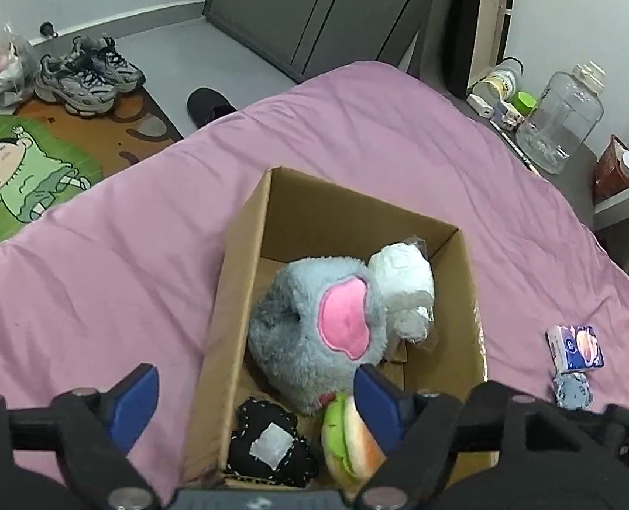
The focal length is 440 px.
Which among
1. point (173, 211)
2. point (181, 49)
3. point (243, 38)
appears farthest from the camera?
point (243, 38)

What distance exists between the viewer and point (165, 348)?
0.923ft

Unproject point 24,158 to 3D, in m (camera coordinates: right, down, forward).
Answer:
(-0.670, -0.236, 0.836)

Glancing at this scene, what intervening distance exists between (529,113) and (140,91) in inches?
39.05

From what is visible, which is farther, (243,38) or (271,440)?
(243,38)

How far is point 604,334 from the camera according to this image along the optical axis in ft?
1.56

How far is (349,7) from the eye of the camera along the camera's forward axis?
116.6 centimetres

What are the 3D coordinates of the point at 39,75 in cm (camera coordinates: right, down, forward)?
(-70.0, -48.4, 89.8)

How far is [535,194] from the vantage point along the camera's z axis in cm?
58.4

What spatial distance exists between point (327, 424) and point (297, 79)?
1353 mm

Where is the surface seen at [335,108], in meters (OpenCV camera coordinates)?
(0.029, -0.179, 0.513)

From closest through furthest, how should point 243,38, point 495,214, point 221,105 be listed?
point 495,214 < point 221,105 < point 243,38

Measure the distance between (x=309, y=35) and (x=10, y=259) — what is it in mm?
1279

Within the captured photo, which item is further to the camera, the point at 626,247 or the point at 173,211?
the point at 626,247

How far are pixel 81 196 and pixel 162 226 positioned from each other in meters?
0.08

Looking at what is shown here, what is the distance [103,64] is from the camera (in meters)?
0.99

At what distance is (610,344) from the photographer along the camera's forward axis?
0.47m

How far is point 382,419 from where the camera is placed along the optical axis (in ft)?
0.37

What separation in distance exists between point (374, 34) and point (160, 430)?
4.058 feet

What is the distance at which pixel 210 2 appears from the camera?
1.44 metres

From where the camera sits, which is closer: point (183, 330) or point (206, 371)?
point (206, 371)

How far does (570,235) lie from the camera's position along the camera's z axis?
564 millimetres

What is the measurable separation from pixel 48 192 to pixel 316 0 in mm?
982
